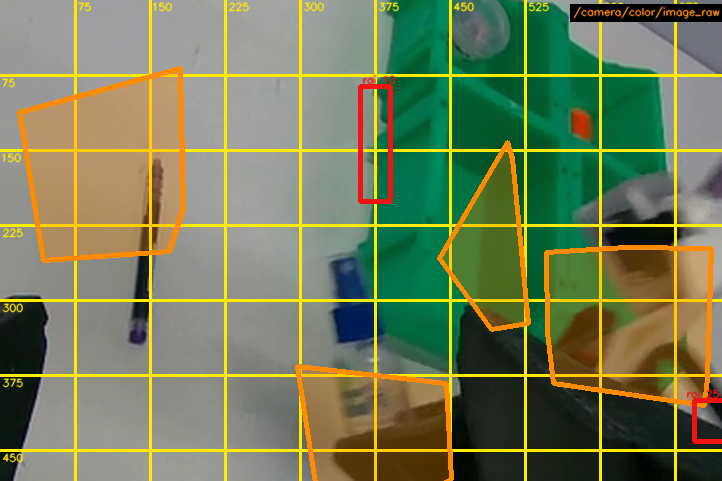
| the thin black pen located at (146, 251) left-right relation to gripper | Left. |
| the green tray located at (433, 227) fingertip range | 12.9 inches. |
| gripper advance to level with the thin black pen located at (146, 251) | 7.5 inches. |
